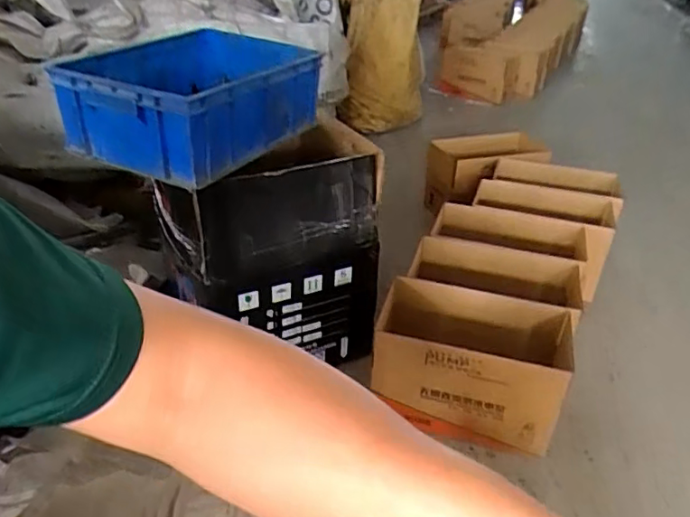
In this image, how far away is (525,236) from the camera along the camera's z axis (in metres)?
1.337

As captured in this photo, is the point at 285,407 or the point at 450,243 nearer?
the point at 285,407

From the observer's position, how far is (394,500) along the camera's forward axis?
0.303 meters

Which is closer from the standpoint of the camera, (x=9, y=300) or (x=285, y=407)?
(x=9, y=300)

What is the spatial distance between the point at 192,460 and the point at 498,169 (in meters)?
1.469

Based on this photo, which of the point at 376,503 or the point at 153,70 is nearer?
the point at 376,503

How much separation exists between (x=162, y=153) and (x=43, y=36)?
953mm

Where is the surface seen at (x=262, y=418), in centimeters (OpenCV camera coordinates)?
(-4.7, 9.1, 31.9)

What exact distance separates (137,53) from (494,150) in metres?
1.096

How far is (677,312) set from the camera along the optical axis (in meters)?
1.388

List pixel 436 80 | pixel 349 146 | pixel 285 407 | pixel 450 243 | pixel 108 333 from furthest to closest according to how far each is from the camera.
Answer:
pixel 436 80 > pixel 450 243 > pixel 349 146 > pixel 285 407 > pixel 108 333

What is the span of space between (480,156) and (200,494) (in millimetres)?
1453

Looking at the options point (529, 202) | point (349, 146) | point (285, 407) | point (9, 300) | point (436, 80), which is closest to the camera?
point (9, 300)

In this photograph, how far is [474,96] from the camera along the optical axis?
8.580 feet

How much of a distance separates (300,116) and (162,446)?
2.585ft

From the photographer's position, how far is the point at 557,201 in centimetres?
148.9

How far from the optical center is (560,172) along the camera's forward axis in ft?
5.104

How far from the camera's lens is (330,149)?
3.581ft

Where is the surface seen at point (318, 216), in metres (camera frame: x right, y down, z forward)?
(-0.046, -0.073, 0.985)

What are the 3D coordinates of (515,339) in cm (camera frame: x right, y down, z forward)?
(33.9, 16.1, 112.6)

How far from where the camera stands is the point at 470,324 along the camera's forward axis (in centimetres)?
112.0

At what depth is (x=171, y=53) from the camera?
3.457 feet

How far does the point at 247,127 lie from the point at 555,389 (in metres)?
0.662
